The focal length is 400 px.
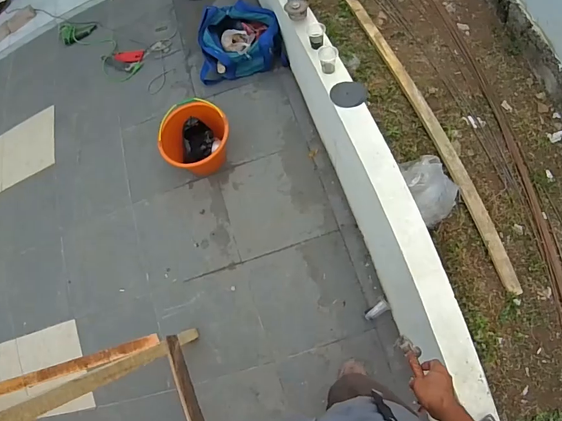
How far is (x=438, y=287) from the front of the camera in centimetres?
100.4

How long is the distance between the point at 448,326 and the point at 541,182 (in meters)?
0.847

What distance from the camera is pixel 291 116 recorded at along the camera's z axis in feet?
5.549

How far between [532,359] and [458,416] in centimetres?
87.7

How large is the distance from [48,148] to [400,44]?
5.884 ft

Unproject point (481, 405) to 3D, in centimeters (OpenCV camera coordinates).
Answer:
(53.7, 51.5, 87.4)

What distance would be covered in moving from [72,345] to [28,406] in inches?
41.42

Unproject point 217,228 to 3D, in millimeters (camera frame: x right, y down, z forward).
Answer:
(-254, 70, 1584)

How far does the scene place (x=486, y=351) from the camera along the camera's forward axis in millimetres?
1140

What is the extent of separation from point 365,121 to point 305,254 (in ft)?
1.878

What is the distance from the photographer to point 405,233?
1065mm

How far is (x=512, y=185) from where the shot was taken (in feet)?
4.518

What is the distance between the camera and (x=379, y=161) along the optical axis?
3.809ft

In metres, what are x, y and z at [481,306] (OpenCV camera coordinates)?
(0.686, 0.321, 1.215)

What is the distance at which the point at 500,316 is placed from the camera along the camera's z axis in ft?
3.903

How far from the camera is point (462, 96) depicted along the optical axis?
5.125 feet

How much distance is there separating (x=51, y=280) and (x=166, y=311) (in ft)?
2.000

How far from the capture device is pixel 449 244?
1.339 m

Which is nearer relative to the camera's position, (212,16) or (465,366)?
(465,366)
